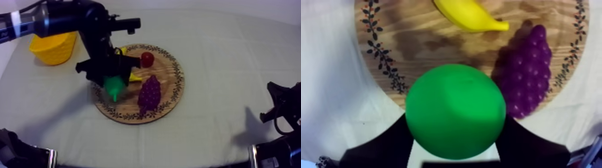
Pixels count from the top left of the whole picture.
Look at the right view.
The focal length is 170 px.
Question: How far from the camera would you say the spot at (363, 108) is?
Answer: about 24.9 centimetres

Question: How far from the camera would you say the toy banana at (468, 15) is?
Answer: about 17.8 centimetres

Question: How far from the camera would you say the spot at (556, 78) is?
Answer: about 24.1 centimetres

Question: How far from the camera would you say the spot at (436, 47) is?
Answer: about 22.1 centimetres

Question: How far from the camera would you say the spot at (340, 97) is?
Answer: about 23.7 centimetres

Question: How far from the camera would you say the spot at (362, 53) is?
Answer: about 20.9 centimetres

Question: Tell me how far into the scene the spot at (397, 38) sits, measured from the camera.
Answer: about 21.0 centimetres

